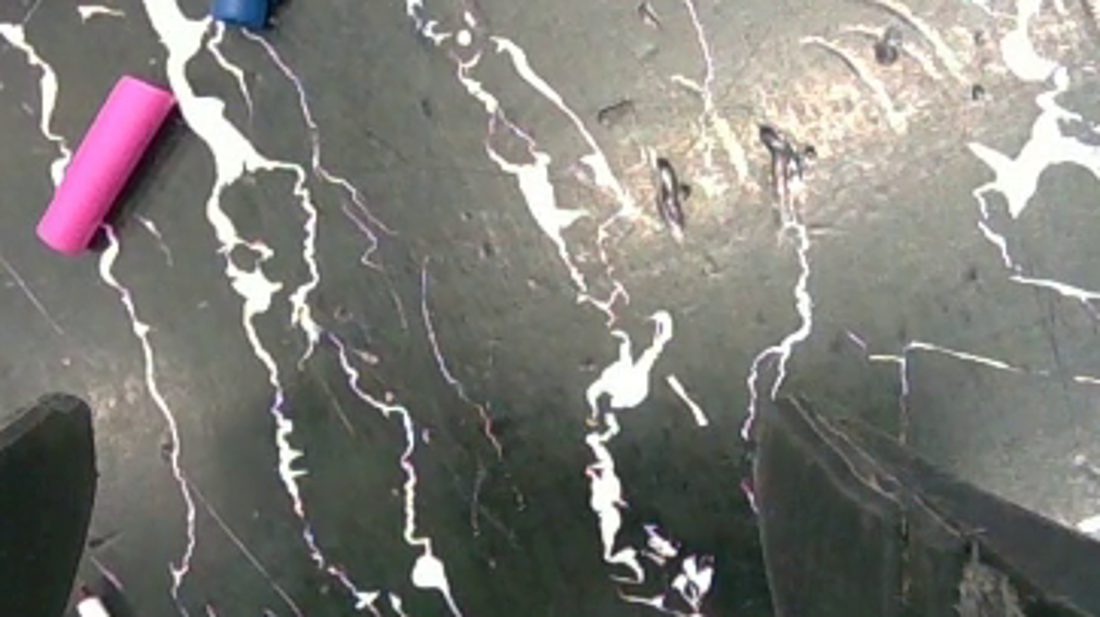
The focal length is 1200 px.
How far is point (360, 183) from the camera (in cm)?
24.6
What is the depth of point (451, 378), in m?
0.241
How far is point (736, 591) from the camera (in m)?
0.225
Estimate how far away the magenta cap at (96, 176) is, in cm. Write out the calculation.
Actual size: about 4.2 cm
Edge pixels: (52, 248), (152, 86)
Apparent size = sqrt((152 - 52)^2 + (248 - 86)^2) = 190 px
Distance = focal length * actual size / apparent size = 1200 * 4.2 / 190 = 26.5 cm
